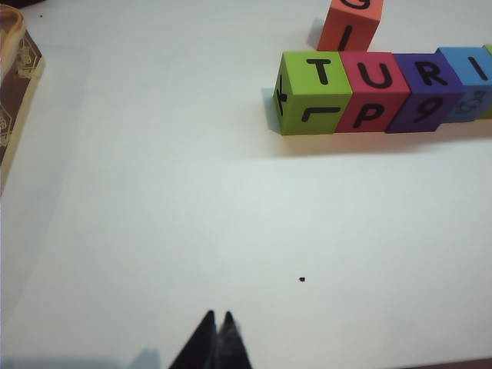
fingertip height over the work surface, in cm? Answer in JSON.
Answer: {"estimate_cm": 14.0}
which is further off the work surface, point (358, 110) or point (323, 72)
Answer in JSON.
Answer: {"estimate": "point (323, 72)"}
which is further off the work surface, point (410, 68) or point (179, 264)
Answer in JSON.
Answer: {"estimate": "point (410, 68)"}
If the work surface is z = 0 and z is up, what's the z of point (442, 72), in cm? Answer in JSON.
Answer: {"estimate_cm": 5.1}
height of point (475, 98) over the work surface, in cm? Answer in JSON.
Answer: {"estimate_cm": 3.2}
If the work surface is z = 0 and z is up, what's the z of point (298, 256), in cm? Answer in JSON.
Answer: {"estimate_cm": 0.0}
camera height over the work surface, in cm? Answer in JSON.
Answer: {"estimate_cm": 24.1}
